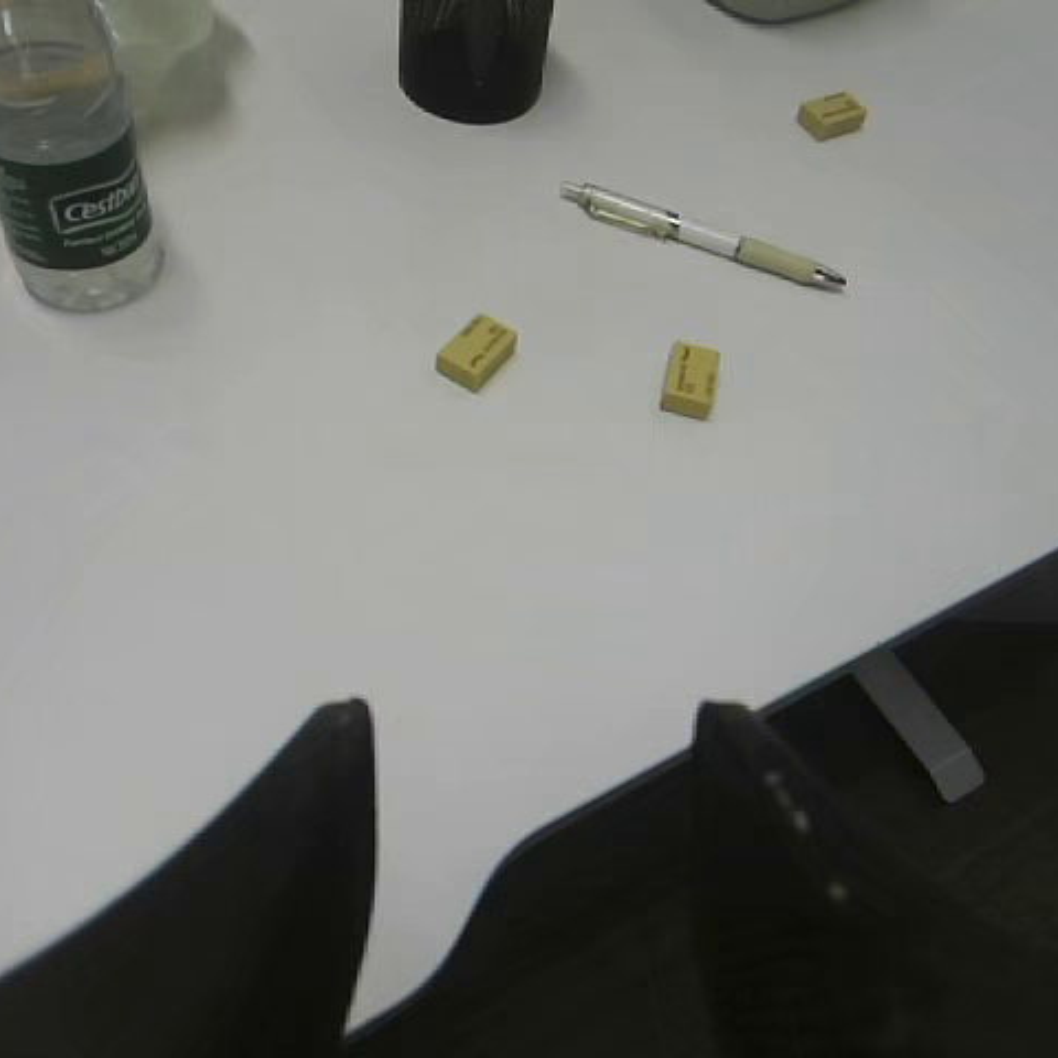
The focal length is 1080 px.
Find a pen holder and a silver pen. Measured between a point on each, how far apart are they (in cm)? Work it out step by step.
Pen holder: at (470, 54), depth ~ 53.5 cm
Silver pen: at (622, 210), depth ~ 52.5 cm
Offset across the image ~ 10.8 cm
Depth offset = 53.5 - 52.5 = 1.0 cm
Straight-line distance = sqrt(offset across the image**2 + depth offset**2) = sqrt(10.8**2 + 1.0**2) = 10.8 cm
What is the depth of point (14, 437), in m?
0.412
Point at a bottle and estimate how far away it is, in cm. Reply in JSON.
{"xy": [29, 65], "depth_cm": 37.1}
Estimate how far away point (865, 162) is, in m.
0.584
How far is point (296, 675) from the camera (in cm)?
36.7
